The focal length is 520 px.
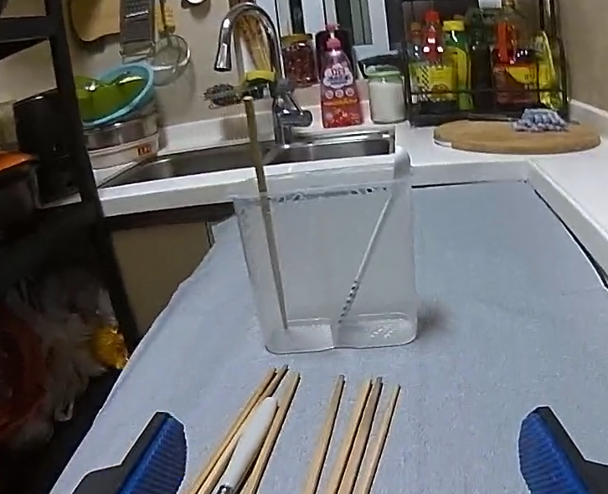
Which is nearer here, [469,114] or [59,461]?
[59,461]

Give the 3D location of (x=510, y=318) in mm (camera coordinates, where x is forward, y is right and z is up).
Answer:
(455, 194, -66)

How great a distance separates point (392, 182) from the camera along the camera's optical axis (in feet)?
1.316

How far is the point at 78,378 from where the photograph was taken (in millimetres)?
986

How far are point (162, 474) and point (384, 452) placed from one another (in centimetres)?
26.1

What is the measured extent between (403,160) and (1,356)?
75.2 cm

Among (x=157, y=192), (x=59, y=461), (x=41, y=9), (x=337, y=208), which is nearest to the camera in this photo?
(x=337, y=208)

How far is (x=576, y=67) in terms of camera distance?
1044mm

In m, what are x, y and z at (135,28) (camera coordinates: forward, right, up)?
(1.394, -0.515, 0.662)

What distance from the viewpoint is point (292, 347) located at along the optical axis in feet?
1.531

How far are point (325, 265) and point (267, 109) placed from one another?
1.086m

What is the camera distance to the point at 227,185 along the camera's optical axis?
36.30 inches

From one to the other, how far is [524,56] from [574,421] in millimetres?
1061

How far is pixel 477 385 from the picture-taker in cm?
37.8

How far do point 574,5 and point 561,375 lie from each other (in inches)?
39.84

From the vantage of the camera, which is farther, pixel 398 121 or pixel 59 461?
pixel 398 121

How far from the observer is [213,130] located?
4.844 ft

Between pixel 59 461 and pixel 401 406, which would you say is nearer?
pixel 401 406

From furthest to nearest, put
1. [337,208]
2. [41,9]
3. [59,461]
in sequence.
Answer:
[41,9]
[59,461]
[337,208]

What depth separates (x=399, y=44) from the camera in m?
1.386

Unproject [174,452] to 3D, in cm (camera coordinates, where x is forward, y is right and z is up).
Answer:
(10.8, -3.0, -4.6)

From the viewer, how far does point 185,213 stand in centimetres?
96.2

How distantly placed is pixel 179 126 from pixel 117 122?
234 millimetres
